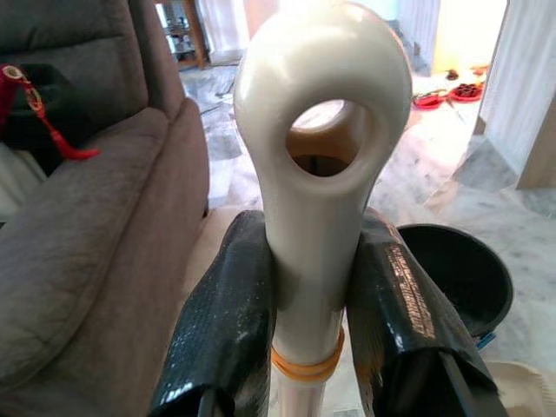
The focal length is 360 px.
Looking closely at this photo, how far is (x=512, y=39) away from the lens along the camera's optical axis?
47.32 inches

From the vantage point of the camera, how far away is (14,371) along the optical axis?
1.460 ft

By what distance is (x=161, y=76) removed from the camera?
95.7 cm

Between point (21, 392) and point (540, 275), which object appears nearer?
point (21, 392)

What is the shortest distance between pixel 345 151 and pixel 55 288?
0.566 m

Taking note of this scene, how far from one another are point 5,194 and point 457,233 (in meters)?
0.997

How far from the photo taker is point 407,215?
4.040ft

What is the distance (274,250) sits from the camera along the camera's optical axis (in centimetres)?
7.5

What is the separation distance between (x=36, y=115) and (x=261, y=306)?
0.841 metres

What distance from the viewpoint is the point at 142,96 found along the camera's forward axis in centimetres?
89.8

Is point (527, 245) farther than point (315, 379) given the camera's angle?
Yes

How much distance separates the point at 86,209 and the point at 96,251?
0.307 ft

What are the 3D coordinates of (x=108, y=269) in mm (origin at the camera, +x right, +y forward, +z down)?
(-298, 600, 109)

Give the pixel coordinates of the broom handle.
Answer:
(321, 174)

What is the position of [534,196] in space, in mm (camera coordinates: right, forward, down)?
(884, 1212, -33)

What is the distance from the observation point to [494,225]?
114.2 cm

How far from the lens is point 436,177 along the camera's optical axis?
1.351m

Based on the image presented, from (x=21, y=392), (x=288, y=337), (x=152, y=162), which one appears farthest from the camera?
(x=152, y=162)
